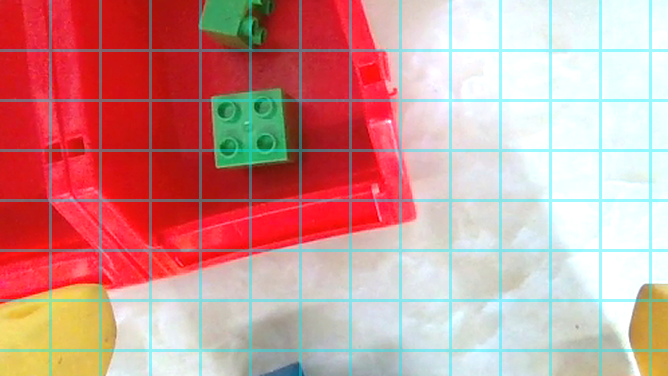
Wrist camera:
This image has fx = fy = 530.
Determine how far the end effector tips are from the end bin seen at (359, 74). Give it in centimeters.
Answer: About 10.7 cm.
